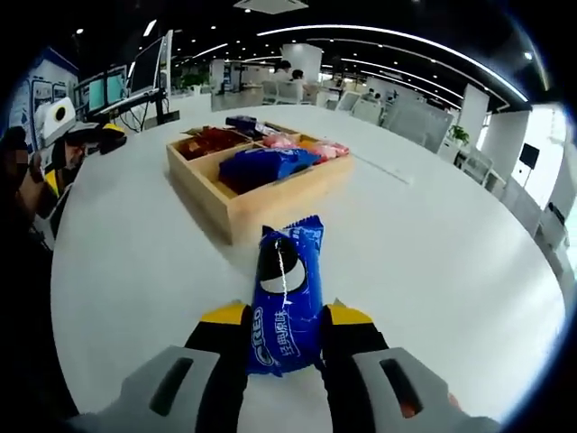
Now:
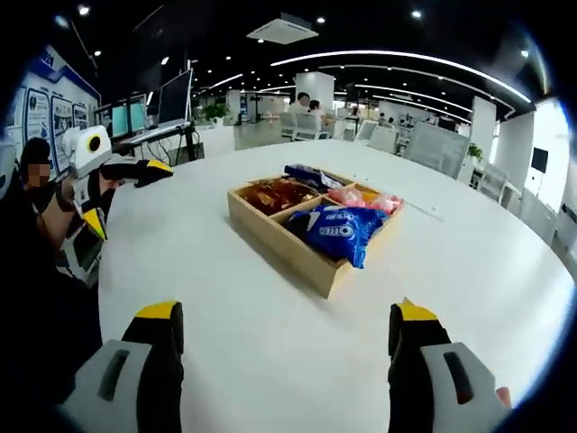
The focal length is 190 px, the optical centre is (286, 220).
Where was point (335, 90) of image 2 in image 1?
[323, 63]
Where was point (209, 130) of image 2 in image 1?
[186, 98]
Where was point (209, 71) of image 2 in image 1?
[193, 41]
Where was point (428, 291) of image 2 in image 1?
[371, 253]
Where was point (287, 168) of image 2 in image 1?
[227, 119]
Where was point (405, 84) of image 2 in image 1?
[396, 63]
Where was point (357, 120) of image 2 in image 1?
[340, 92]
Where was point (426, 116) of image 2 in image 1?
[416, 97]
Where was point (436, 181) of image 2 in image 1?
[411, 150]
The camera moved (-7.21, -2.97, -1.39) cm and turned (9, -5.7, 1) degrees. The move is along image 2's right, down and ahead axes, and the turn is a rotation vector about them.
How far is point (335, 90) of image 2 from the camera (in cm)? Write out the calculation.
Match in image 1: (323, 63)
Lens distortion: too large to triangulate
Depth by eye ≈ 493.6 cm
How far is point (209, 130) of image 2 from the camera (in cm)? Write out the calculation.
Match in image 1: (186, 98)
Lens distortion: too large to triangulate
Depth by eye ≈ 173.9 cm
